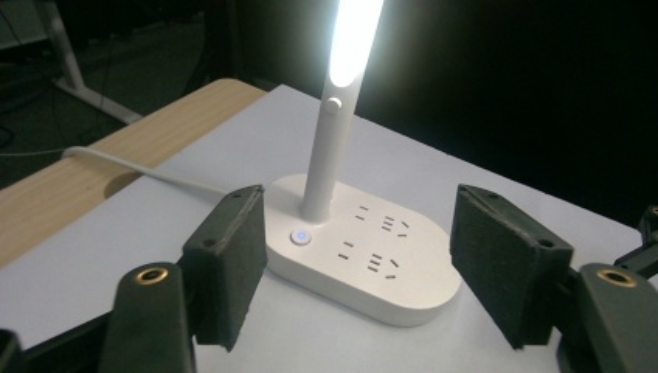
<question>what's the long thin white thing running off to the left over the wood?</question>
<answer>It's a power cable.</answer>
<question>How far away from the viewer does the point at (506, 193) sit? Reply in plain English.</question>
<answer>The camera's distance to the point at (506, 193) comes out to 39.5 centimetres.</answer>
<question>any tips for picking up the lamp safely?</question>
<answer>Switch it off and unplug it first, then grip the post gently below the lit part.</answer>
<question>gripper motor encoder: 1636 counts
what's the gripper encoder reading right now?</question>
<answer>1636 counts</answer>
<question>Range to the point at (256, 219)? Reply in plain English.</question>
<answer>From the lens, the point at (256, 219) is about 9.4 centimetres away.</answer>
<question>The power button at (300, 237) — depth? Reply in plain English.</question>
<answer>The power button at (300, 237) has a depth from the camera of 26.4 centimetres.</answer>
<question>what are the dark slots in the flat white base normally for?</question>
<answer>They're power sockets for plugging in electrical devices.</answer>
